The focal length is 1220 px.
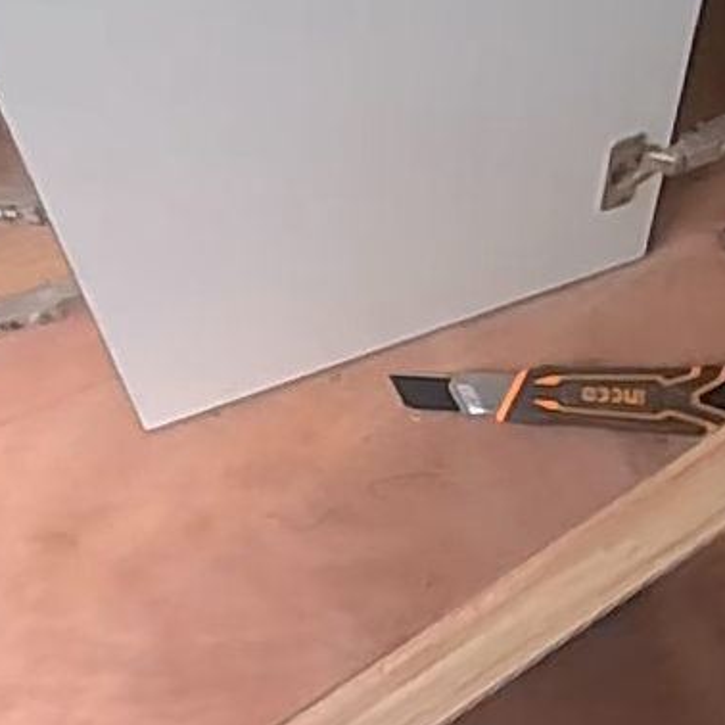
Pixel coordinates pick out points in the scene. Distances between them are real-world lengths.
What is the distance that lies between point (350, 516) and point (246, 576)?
7.3 cm

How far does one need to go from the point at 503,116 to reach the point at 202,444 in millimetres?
275

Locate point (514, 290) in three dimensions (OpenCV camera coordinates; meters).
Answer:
(0.098, -0.046, 0.794)

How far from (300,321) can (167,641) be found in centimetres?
21.5

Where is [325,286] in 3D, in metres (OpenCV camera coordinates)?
(-0.024, -0.048, 0.782)

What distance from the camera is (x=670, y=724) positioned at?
714 millimetres

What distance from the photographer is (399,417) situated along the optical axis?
2.525ft

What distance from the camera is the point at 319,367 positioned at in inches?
30.79

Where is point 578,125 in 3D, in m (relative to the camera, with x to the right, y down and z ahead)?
(0.132, -0.145, 0.760)

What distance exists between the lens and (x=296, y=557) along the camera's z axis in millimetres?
741

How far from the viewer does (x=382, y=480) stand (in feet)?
2.48

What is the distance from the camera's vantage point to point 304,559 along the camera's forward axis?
74.2cm

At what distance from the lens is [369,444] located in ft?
2.50

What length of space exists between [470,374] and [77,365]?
24.9 centimetres

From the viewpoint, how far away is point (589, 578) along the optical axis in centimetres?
28.4

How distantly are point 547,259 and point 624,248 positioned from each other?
4.9 centimetres

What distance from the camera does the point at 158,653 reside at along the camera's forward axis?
72.4cm

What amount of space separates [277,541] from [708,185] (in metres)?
0.38
